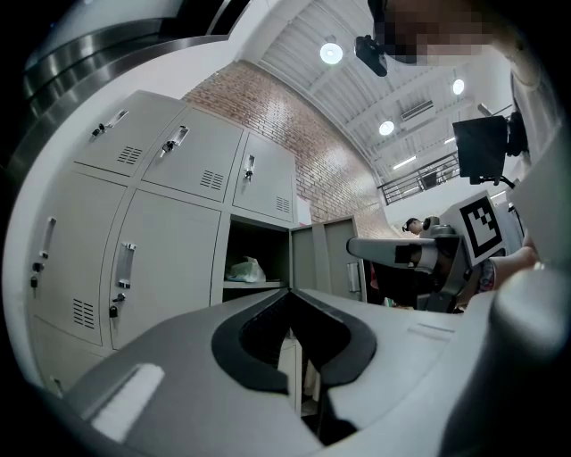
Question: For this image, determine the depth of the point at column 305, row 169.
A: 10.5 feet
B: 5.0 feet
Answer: B

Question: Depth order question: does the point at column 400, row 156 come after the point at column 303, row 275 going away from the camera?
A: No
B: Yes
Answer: B

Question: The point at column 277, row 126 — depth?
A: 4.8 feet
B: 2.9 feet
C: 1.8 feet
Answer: A

